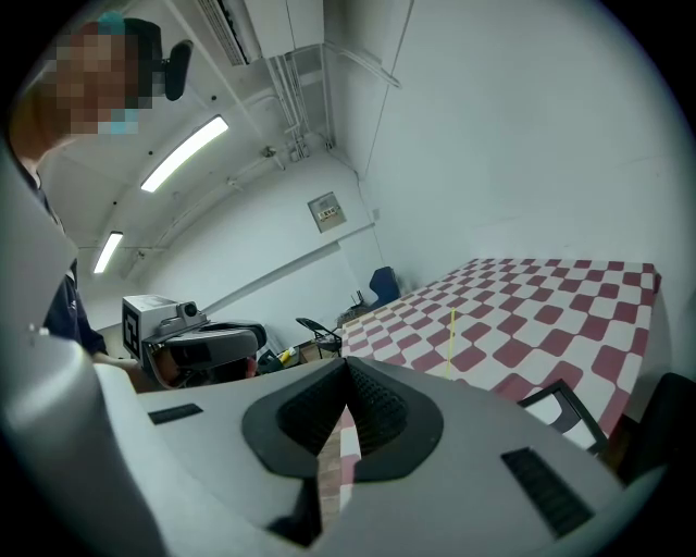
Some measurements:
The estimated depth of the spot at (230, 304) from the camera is 274 cm.
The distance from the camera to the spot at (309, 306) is 282 cm.
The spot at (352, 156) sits 217 cm from the camera.
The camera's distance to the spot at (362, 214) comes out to 261 cm.
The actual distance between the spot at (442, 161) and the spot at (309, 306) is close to 268 cm.
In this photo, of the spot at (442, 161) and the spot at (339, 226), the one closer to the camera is the spot at (442, 161).
